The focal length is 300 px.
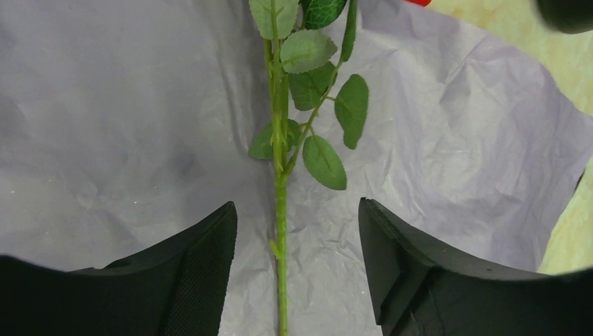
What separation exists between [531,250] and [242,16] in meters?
0.337

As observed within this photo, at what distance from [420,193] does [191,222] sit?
153 millimetres

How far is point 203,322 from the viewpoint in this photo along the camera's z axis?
0.095 m

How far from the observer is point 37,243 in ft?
0.407

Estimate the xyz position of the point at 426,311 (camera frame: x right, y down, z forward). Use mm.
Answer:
(30, 35, 73)

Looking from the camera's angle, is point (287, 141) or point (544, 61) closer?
point (287, 141)

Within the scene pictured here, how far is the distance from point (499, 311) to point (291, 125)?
0.118m

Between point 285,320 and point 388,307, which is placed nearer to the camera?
point 388,307

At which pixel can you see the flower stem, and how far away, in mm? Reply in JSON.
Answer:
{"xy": [282, 239], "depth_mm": 174}

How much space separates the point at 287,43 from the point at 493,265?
0.110 meters

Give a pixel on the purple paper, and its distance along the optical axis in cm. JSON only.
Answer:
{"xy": [105, 105], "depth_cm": 13.2}

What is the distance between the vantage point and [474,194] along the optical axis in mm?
230

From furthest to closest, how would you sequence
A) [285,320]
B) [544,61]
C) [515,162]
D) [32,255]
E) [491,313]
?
[544,61]
[515,162]
[285,320]
[32,255]
[491,313]

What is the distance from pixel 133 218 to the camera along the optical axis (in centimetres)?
14.3

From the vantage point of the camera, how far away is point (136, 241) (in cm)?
14.4

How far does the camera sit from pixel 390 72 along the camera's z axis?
18.9 cm

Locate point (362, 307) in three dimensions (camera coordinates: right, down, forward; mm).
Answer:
(43, 99, 213)

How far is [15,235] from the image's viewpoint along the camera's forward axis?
0.120m

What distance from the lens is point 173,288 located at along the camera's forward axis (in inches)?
2.86
